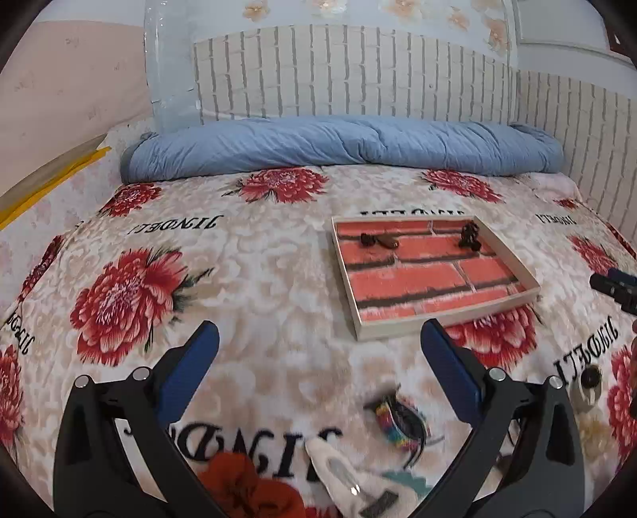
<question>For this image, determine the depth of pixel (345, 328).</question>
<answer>Around 293 millimetres.</answer>
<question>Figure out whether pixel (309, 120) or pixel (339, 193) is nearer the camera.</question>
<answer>Pixel (339, 193) is closest.</answer>
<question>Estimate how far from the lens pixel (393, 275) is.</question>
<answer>Its depth is about 369 millimetres.</answer>
